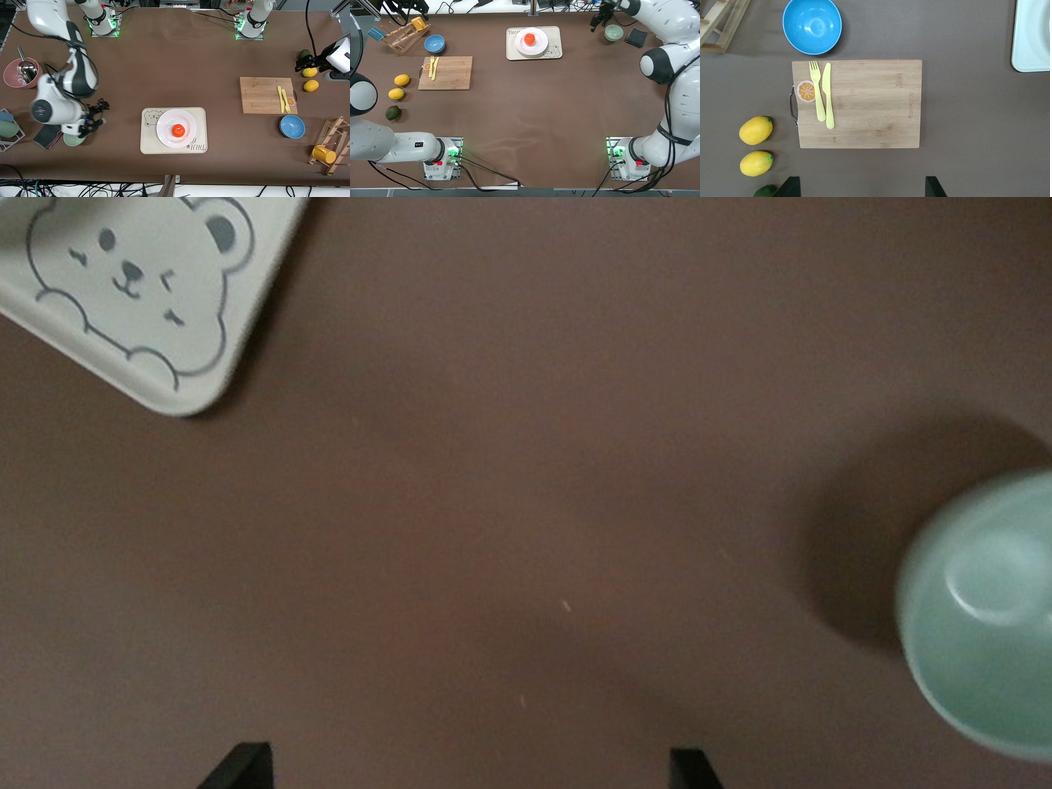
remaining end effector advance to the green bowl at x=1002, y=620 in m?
0.127
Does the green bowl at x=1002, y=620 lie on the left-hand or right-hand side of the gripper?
right
